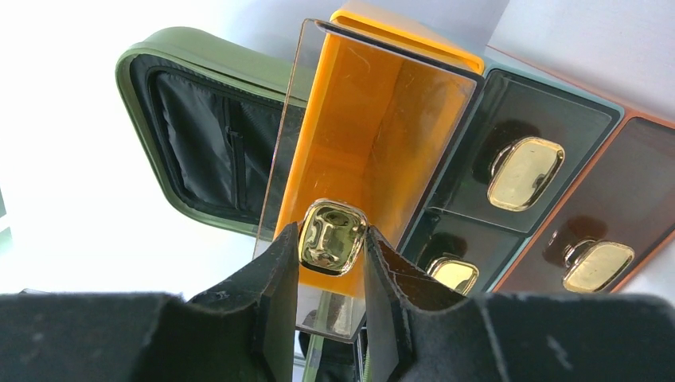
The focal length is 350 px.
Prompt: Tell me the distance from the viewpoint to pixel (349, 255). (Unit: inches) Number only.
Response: 5.6

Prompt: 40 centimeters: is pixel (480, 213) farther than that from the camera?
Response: no

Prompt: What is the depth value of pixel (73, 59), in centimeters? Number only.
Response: 64.4

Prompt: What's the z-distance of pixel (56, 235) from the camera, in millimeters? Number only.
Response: 916

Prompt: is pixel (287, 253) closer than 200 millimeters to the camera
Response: yes

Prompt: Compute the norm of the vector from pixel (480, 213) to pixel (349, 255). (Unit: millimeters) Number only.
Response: 95

